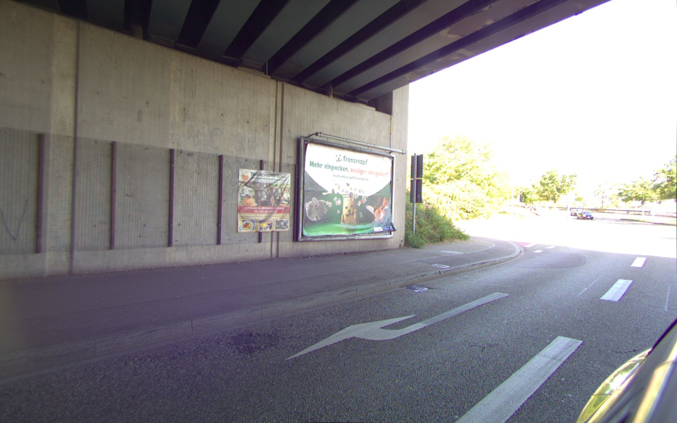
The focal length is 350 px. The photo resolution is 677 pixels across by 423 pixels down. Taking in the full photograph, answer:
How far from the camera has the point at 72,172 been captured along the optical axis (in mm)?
6359

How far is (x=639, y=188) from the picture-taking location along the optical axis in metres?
55.5

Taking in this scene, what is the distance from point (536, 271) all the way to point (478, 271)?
62.8 inches

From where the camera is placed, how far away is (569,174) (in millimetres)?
50091

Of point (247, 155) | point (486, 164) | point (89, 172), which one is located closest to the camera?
point (89, 172)

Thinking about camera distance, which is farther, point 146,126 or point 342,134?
point 342,134

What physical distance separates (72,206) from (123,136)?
5.06 ft

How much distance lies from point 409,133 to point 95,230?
979 cm

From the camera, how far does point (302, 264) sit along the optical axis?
27.0 feet

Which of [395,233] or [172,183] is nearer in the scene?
[172,183]

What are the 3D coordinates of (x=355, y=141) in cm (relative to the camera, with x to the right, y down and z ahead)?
(62, -181, 996)

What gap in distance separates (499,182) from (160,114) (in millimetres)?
54763

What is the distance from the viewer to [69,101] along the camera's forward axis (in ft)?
20.8

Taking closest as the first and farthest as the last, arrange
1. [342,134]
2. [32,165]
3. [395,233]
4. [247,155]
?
1. [32,165]
2. [247,155]
3. [342,134]
4. [395,233]

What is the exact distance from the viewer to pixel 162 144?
729cm

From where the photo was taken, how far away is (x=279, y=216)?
9136mm

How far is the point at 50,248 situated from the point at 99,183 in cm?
134

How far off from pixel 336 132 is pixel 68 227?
6.79 m

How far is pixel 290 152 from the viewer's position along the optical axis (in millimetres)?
9326

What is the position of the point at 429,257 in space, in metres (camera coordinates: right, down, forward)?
(2.74, 1.38, 10.05)

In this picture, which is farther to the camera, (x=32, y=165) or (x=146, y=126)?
(x=146, y=126)

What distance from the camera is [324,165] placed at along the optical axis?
32.6 feet

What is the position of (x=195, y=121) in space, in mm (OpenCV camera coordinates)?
(-3062, -1828, 7732)
